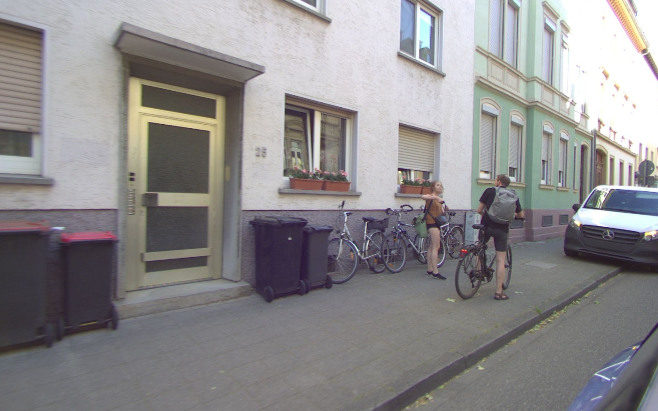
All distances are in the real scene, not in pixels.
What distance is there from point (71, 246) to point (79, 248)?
0.06 metres

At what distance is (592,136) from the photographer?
16885 millimetres

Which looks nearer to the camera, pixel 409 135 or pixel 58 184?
pixel 58 184

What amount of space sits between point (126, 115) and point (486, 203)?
16.1ft

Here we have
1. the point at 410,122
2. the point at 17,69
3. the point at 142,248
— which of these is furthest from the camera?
the point at 410,122

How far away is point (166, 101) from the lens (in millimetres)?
4404

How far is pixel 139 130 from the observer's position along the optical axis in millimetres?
4241

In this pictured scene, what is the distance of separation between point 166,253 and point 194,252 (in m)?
0.36

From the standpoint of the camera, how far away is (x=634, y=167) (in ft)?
80.2

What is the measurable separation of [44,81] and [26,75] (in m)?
0.18

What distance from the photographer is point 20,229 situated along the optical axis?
2.82 m

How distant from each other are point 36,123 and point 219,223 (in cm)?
226

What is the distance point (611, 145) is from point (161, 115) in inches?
908

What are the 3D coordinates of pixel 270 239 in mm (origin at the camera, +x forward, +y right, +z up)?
(4607, -772, -429)

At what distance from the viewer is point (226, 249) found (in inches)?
193

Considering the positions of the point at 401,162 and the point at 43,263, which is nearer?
the point at 43,263

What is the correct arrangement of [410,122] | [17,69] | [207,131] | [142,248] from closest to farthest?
[17,69] → [142,248] → [207,131] → [410,122]

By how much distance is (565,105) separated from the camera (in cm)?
1357

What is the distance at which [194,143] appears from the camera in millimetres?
4626

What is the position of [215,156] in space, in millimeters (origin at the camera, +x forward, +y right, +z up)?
(4857, -1573, 661)

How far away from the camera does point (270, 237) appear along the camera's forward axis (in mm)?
4590

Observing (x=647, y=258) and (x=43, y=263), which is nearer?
(x=43, y=263)

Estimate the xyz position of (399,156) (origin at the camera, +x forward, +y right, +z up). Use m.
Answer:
(7.45, 1.49, 1.00)
